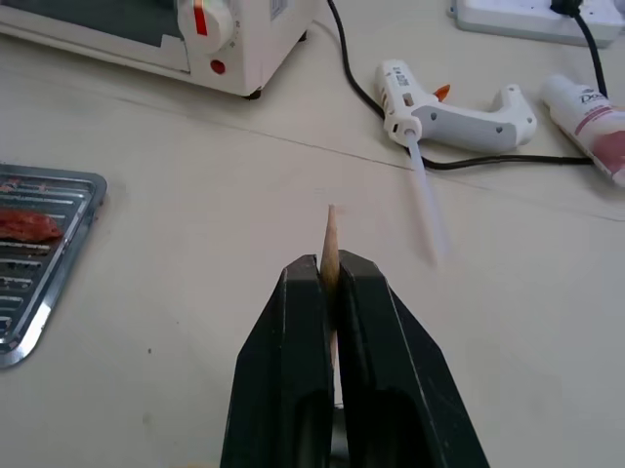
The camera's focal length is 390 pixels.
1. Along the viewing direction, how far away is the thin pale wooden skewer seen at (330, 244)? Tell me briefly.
The camera is 9.0 cm from the thin pale wooden skewer seen at (330, 244).
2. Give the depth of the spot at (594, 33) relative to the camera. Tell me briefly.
45.4 cm, roughly.
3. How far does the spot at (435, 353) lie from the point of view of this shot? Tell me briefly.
The camera is 6.5 cm from the spot at (435, 353).
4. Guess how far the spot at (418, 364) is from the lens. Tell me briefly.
It's roughly 6.2 cm from the lens.
